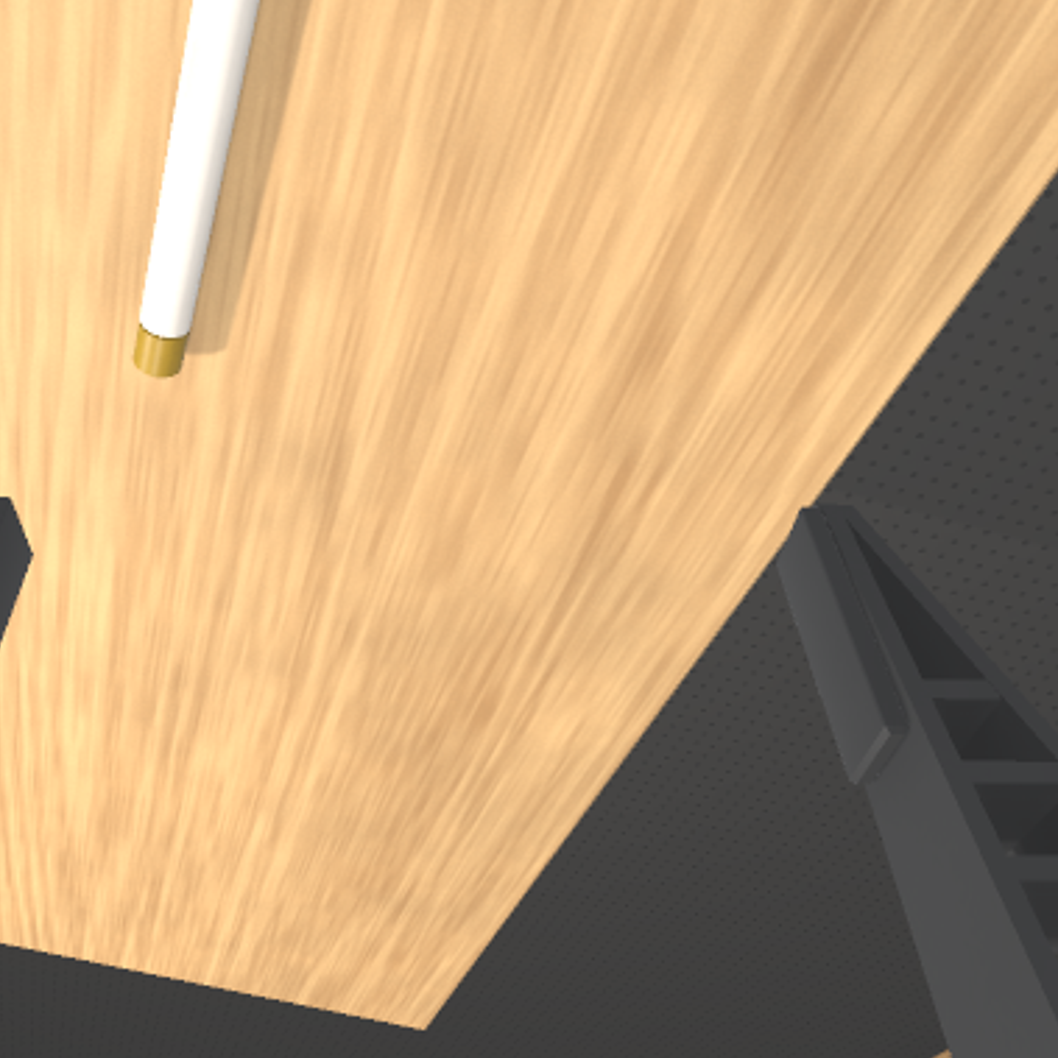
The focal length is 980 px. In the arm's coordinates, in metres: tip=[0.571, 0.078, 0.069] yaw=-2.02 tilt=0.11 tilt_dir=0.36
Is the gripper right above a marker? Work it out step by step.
Marker: pixel (210, 85)
Going straight down, the gripper lands at: (457, 127)
Error right in the picture ≈ -0.046 m
Error up in the picture ≈ 0.010 m
Picture right, in the arm's axes = (cos(yaw), sin(yaw)) = (cos(-2.02), sin(-2.02)) = (-0.434, -0.901)
Picture up, in the arm's axes = (-sin(yaw), cos(yaw)) = (0.901, -0.434)
Move = error right · picture right + error up · picture up = -0.046 · (-0.434, -0.901) + 0.010 · (0.901, -0.434) = (0.029, 0.037) m
Goal = tip + move = (0.571, 0.078) + (0.029, 0.037) = (0.600, 0.115) m
Length of the move = √(0.029² + 0.037²) = 0.047 m
Lined up (within 0.02 m)? 0.047 ≥ 0.02, so no
